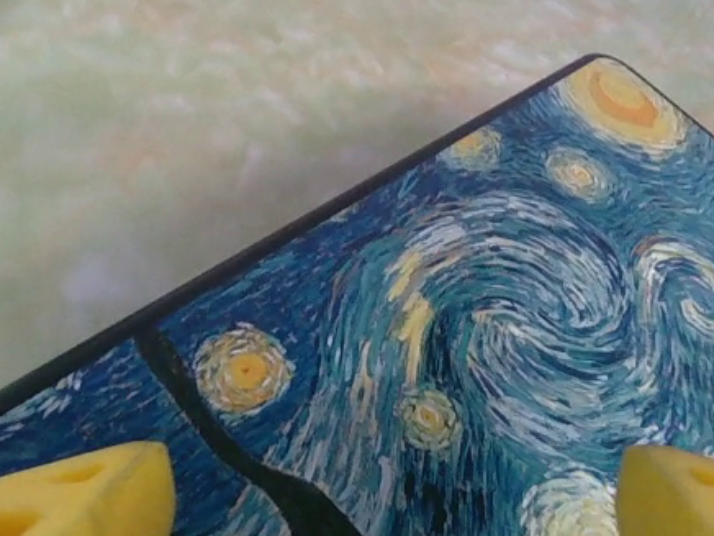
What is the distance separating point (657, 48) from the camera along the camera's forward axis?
0.422m

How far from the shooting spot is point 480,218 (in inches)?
6.17

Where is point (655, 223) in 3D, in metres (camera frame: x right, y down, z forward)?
(0.084, -0.012, 0.177)

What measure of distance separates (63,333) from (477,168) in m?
0.134

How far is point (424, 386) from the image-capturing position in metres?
0.126

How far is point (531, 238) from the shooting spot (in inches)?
6.25

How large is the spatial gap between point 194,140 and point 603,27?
0.981 ft

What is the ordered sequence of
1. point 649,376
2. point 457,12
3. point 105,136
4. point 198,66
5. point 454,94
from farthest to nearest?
point 457,12 > point 454,94 > point 198,66 > point 105,136 > point 649,376

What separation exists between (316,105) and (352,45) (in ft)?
0.175

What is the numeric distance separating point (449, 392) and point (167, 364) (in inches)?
2.09

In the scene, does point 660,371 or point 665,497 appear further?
point 660,371

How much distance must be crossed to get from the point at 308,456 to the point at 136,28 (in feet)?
0.777

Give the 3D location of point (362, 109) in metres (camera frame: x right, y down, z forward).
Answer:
(0.003, -0.074, 0.298)

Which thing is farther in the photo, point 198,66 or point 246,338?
point 198,66

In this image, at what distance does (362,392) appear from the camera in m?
0.121

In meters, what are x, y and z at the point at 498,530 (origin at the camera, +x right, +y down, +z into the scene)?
(0.025, 0.047, 0.116)

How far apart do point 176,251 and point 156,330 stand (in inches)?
4.55

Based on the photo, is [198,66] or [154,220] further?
[198,66]

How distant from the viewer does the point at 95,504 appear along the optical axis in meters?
0.073

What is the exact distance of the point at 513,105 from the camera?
0.189 meters

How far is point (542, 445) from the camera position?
0.419ft

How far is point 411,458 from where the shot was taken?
0.117 m

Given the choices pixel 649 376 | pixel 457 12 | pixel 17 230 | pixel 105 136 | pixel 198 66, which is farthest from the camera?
pixel 457 12
